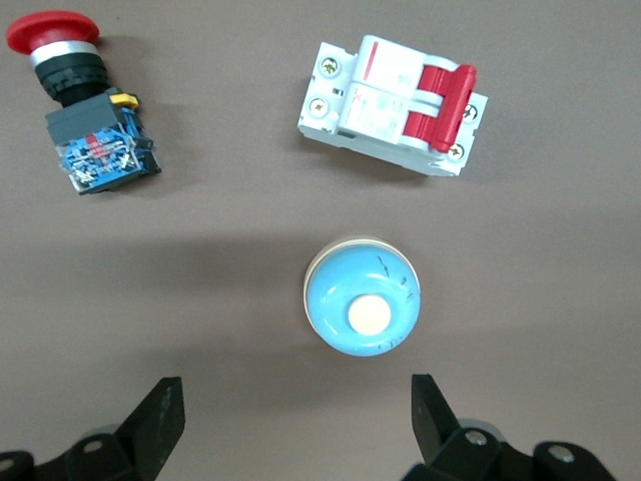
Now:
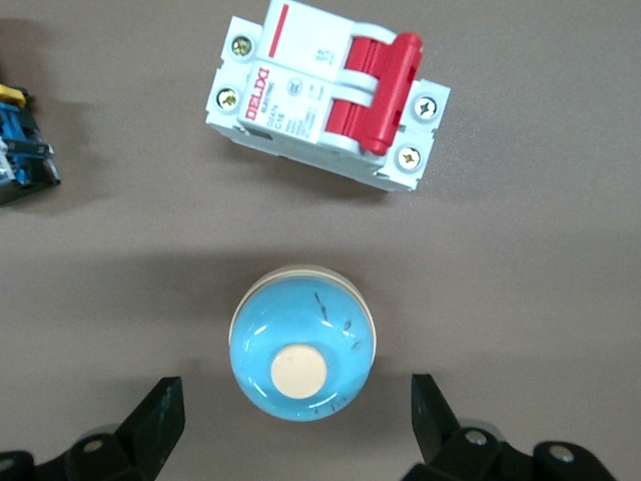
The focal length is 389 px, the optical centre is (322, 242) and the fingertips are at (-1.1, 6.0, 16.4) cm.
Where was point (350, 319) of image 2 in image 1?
[405, 276]
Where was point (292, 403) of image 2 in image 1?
[362, 340]
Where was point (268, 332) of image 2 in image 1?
[343, 286]
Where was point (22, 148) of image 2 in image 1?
[139, 144]
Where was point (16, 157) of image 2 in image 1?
[137, 152]
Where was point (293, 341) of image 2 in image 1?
[364, 292]
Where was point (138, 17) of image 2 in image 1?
[225, 33]
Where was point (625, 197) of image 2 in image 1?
[618, 179]
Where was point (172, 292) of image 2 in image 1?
[246, 262]
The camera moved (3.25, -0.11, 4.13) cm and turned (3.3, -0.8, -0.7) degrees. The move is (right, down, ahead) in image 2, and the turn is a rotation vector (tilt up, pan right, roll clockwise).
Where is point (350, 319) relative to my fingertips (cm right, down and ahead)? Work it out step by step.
In image 1: (405, 276)
Lens distortion: small
With the camera's turn undone = (405, 276) rotated by (-3.3, 0.8, 0.7) degrees = (411, 300)
Shift in x = 411 - 350 = 61 px
Pixels from centre = 411 - 322 = 89 px
Depth = (focal length * move right - pixels from centre * move ahead) / shift = (389 * 3.25 - 89 * 4.13) / 61 = (1264.25 - 367.57) / 61 = 896.68 / 61 = 14.7 cm
Right of the camera = (x - centre x) * depth / focal length = (350 - 322) * 14.7 / 389 = 1.1 cm
Down from the camera = (y - centre y) * depth / focal length = (319 - 242) * 14.7 / 389 = 2.9 cm
Offset = (right, down, depth) - fingertips = (1.1, 2.9, 14.7) - (-1.1, 6.0, 16.4) = (2.2, -3.1, -1.7) cm
Between the fingers? no
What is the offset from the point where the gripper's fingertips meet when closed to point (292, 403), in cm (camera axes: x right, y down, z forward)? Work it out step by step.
In image 1: (362, 340)
Lens distortion: small
With the camera's turn undone = (362, 340) rotated by (-3.3, 0.8, 0.7) degrees = (367, 365)
Shift in x = 367 - 292 = 75 px
Pixels from centre = 367 - 322 = 45 px
Depth = (focal length * move right - pixels from centre * move ahead) / shift = (389 * 3.25 - 45 * 4.13) / 75 = (1264.25 - 185.85) / 75 = 1078.4 / 75 = 14.4 cm
Right of the camera = (x - centre x) * depth / focal length = (292 - 322) * 14.4 / 389 = -1.1 cm
Down from the camera = (y - centre y) * depth / focal length = (403 - 242) * 14.4 / 389 = 6.0 cm
Offset = (right, down, depth) - fingertips = (-1.1, 6.0, 14.4) - (-1.1, 6.0, 16.4) = (0.0, 0.0, -2.0) cm
Between the fingers? yes
